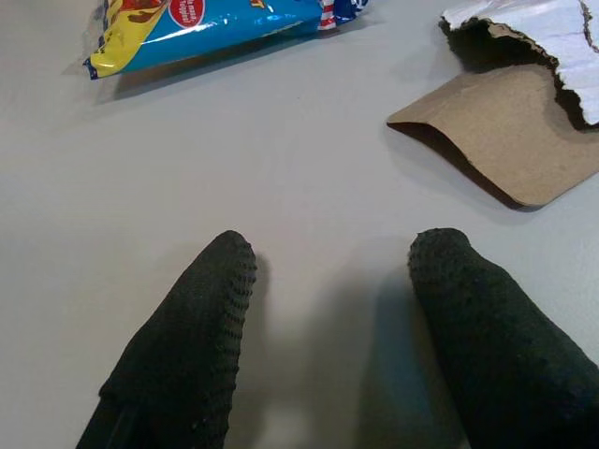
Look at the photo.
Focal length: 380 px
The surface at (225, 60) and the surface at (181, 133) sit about 59 mm from each other.
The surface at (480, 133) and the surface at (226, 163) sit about 90 mm from each other.
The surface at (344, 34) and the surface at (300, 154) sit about 93 mm from each other.
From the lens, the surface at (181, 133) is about 168 mm away.
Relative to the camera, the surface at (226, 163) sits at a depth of 147 mm.
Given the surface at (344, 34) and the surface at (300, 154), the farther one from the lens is the surface at (344, 34).
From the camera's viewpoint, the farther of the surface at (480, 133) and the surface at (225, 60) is the surface at (225, 60).
